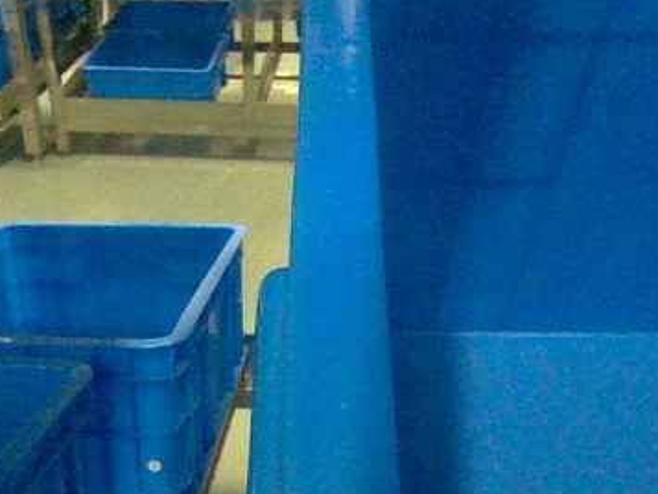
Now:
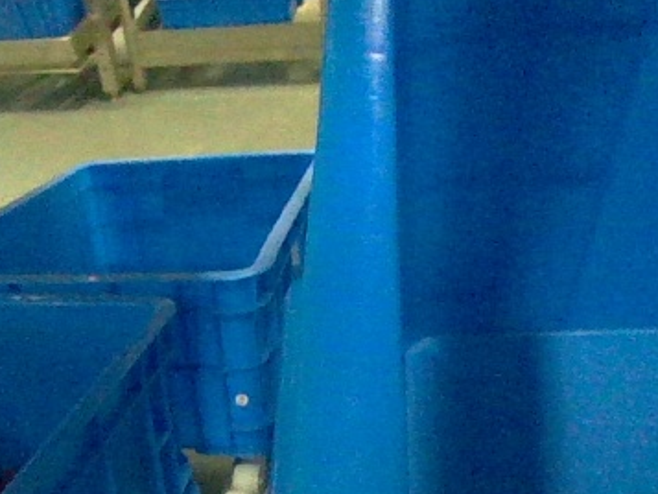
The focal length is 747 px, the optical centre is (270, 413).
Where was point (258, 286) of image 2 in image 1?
[176, 354]
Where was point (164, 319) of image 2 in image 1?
[81, 383]
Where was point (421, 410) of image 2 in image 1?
hidden
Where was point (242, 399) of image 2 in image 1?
[155, 465]
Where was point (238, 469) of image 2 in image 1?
out of view
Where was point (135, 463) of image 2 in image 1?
out of view
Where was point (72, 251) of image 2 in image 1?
out of view
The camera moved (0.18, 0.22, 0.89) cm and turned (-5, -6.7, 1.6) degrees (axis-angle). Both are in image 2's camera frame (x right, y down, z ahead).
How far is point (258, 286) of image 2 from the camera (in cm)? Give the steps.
Match in image 1: (176, 354)
Lens distortion: small
Without the rotation = (176, 354) rotated by (5, 6.7, -1.6) degrees = (261, 290)
Parallax in y = 290 − 286 = 4 px, too small to triangulate
Estimated depth ≈ 53.0 cm
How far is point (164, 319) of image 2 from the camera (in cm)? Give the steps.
Match in image 1: (81, 383)
Lens distortion: small
Without the rotation = (81, 383) rotated by (5, 6.7, -1.6) degrees = (169, 323)
Parallax in x = 169 − 164 = 5 px, too small to triangulate
Estimated depth ≈ 47.5 cm
